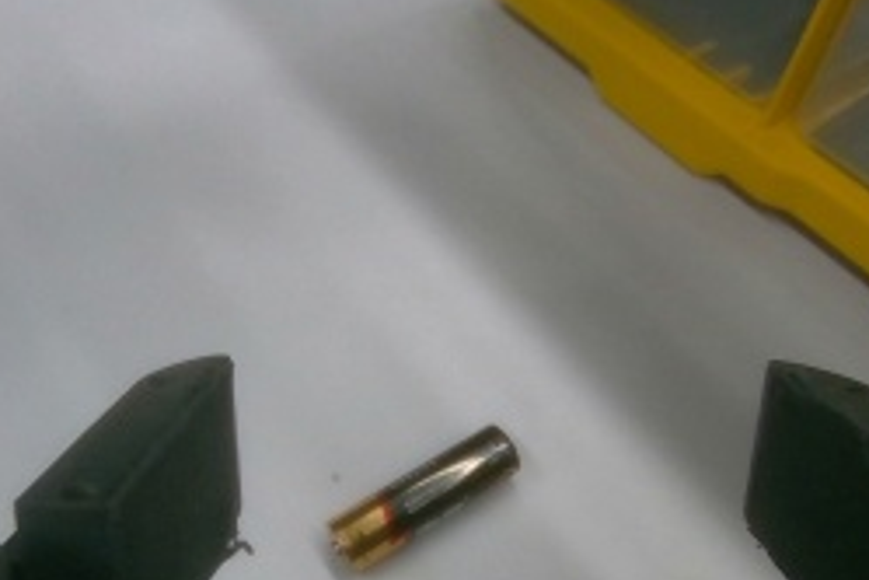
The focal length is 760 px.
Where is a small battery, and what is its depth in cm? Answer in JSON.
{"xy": [378, 525], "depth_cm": 17.6}
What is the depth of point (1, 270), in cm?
22.7
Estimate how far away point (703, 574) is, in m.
0.181
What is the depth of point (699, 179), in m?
0.253
